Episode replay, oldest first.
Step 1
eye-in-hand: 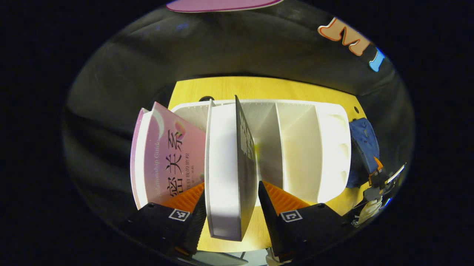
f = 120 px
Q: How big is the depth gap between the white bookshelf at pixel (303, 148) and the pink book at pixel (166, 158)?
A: ~5.2 inches
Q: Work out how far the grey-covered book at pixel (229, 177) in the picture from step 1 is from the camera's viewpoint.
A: ~3.3 inches
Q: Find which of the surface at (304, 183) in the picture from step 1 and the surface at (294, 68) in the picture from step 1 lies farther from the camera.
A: the surface at (294, 68) in the picture from step 1
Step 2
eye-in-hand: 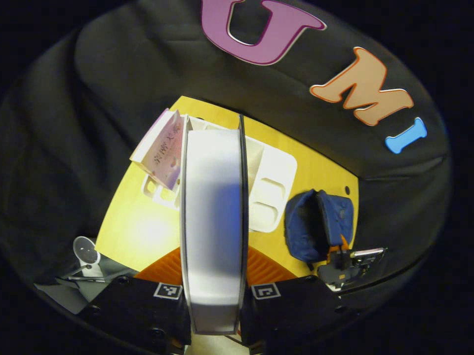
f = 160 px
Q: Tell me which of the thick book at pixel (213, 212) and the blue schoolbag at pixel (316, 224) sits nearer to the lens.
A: the thick book
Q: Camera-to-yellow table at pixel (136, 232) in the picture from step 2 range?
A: ~14.7 inches
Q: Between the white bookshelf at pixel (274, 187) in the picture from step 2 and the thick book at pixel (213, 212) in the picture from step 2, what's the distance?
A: ~12.6 inches
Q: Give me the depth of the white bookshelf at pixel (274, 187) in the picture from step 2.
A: ~15.6 inches
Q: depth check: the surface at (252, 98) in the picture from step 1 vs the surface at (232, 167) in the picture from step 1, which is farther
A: the surface at (252, 98) in the picture from step 1
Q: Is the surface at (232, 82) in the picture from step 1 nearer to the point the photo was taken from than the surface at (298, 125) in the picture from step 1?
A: no
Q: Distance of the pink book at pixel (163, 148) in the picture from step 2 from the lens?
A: ~11.6 inches
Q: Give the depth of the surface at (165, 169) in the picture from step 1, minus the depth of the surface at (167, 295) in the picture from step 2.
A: 1.6 inches
